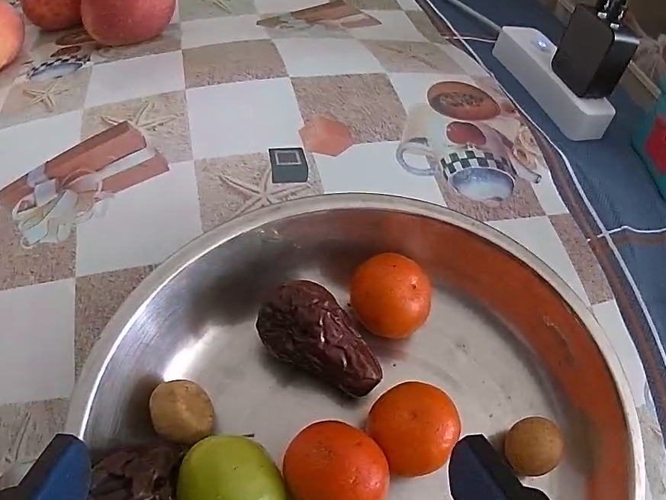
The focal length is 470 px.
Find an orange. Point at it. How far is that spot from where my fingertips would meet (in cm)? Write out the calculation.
Where the fingertips would meet: pixel (270, 439), depth: about 12.9 cm
Orange: pixel (334, 469), depth: about 14.1 cm
Ahead = object depth - fingertip depth = 14.1 - 12.9 = 1.2 cm
Right of the fingertips: about 2.0 cm
Down from the fingertips: about 1.4 cm
Straight-line distance = sqrt(ahead^2 + right^2 + down^2) = sqrt(1.2^2 + 2.0^2 + 1.4^2) = 2.7 cm
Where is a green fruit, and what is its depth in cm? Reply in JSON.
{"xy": [232, 490], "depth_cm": 13.8}
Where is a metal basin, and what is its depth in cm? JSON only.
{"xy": [512, 345], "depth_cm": 19.3}
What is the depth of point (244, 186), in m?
0.235
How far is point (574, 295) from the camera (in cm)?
17.5
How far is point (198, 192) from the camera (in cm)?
23.2
